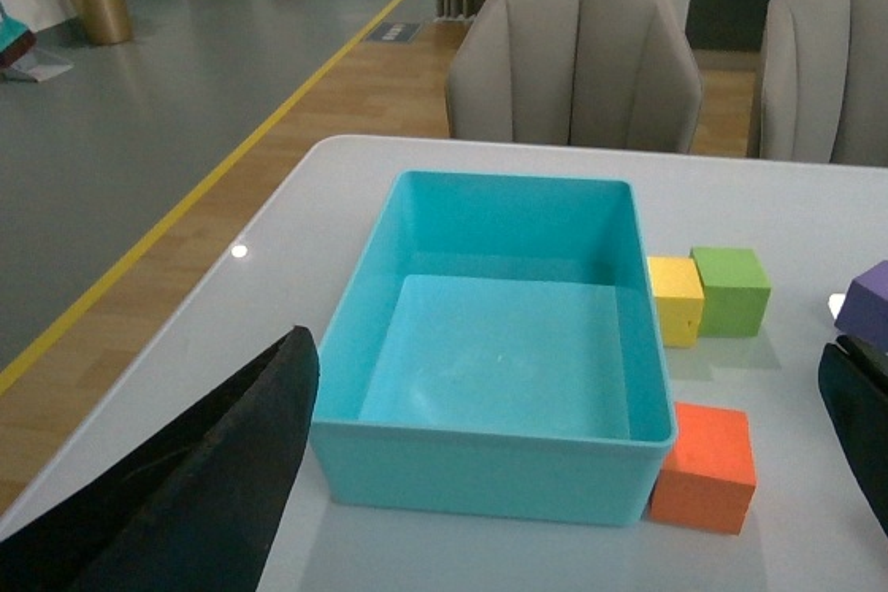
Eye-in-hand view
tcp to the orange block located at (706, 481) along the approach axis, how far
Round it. 8 in more.
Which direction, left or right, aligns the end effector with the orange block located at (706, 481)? From what I can see, right.
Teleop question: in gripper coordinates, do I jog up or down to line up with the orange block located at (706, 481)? You'd move down.
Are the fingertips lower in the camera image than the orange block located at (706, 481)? No.
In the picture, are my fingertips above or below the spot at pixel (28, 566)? The fingertips appear above the spot at pixel (28, 566) in the picture.
